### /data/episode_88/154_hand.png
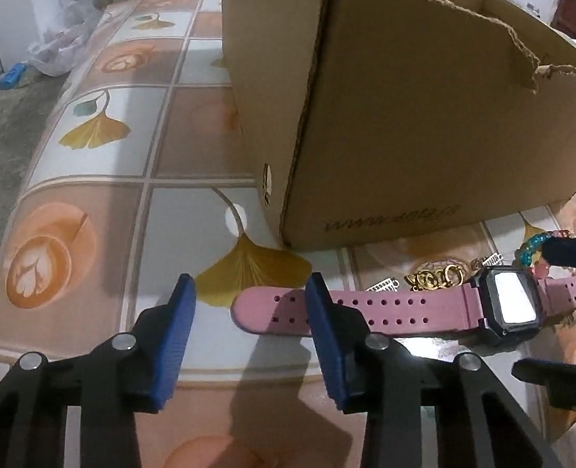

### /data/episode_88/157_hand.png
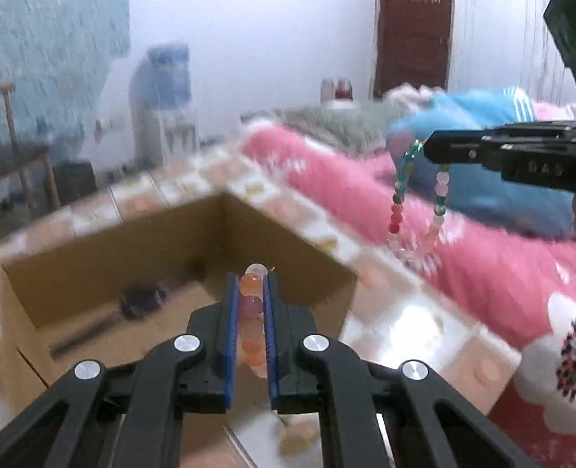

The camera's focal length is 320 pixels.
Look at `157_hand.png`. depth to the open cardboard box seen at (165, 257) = 15 in
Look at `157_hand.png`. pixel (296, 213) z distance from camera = 20 in
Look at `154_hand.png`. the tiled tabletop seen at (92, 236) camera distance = 5 in
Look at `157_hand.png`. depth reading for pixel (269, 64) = 80 in
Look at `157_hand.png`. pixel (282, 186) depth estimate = 23 in
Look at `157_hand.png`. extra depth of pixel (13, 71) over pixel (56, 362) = 31 in
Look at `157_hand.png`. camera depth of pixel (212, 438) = 9 in
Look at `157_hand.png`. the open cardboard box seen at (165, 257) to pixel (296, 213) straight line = 9 in
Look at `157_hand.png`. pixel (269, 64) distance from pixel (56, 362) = 88 in
